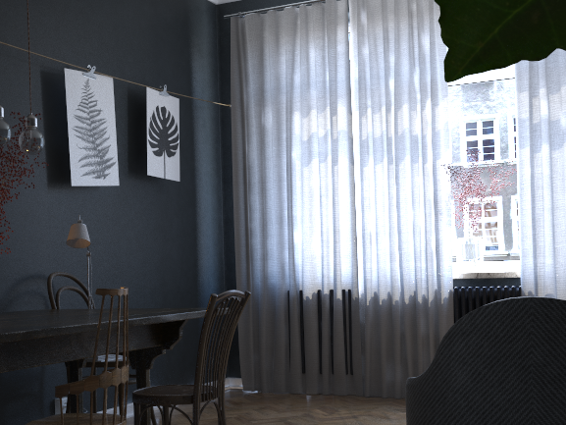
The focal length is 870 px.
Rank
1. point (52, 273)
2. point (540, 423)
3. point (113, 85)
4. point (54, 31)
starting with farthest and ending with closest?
point (113, 85) > point (54, 31) > point (52, 273) > point (540, 423)

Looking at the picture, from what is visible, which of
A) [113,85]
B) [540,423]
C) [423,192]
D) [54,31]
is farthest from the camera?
[423,192]

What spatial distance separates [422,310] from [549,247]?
908 millimetres

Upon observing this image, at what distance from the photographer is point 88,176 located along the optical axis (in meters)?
5.02

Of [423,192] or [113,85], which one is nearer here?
[113,85]

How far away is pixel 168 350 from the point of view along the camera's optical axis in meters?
5.86

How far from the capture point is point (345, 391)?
6.02 metres

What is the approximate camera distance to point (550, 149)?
5.51 meters

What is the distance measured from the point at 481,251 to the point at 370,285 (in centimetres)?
77

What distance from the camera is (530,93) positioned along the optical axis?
18.3 feet

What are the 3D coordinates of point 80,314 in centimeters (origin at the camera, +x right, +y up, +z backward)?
(-89, -45, -378)

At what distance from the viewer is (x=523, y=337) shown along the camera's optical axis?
2.18m

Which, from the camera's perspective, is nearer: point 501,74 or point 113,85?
point 113,85

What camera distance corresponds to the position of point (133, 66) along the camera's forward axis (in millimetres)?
5693

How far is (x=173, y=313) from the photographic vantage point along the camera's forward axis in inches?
143

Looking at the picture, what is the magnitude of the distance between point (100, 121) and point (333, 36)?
1.87 m

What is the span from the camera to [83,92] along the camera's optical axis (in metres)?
5.03

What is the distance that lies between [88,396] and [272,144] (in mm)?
2303

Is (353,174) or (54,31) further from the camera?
(353,174)

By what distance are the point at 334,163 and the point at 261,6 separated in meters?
1.41

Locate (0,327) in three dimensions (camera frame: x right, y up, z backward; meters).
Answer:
(-0.98, -0.40, -2.98)

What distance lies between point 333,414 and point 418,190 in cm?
160

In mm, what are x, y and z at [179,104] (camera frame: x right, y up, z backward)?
(-711, 735, -5975)
